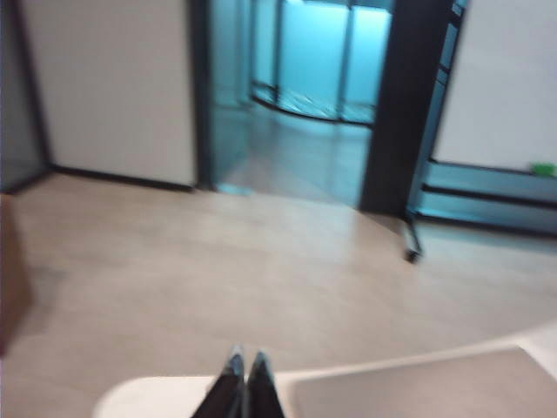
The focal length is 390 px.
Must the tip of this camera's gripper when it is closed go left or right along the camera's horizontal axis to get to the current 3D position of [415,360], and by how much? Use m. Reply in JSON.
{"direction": "right", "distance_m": 0.170}

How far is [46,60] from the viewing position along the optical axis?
2.266m

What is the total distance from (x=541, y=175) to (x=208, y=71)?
1.821 m

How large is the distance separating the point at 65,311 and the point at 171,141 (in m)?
1.206

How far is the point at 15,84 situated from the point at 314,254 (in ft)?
6.292

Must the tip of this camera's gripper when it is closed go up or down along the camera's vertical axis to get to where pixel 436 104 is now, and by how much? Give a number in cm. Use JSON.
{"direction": "up", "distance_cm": 55.0}

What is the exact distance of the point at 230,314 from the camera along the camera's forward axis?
1539 millimetres

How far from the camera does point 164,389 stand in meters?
0.445

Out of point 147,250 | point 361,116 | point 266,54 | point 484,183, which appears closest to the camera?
point 147,250

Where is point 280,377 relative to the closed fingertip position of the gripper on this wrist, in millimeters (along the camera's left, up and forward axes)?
(-3, -162, 377)

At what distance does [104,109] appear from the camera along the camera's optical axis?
235.1 cm

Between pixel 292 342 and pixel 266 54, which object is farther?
pixel 266 54

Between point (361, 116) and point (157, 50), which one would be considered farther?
point (361, 116)

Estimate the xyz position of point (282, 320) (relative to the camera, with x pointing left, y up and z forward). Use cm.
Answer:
(1.3, -42.8, 153.9)

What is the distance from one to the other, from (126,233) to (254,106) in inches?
121.50

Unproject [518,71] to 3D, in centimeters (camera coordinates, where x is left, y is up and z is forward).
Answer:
(-103.8, 61.8, 177.3)

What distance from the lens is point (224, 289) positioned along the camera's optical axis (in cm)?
167.5

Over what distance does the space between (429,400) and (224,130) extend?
246.5cm

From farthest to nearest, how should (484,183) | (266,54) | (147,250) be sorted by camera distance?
(266,54)
(484,183)
(147,250)

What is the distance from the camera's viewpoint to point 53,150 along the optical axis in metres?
2.528

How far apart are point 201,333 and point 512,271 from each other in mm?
1559

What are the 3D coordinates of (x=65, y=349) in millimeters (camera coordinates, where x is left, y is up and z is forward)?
(736, -467, 1327)

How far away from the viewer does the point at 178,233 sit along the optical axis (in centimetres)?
204.7

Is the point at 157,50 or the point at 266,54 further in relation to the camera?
the point at 266,54

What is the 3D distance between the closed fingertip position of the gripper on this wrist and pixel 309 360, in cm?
137.0

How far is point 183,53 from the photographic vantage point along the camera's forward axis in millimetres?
2145

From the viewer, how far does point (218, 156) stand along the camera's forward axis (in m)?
2.608
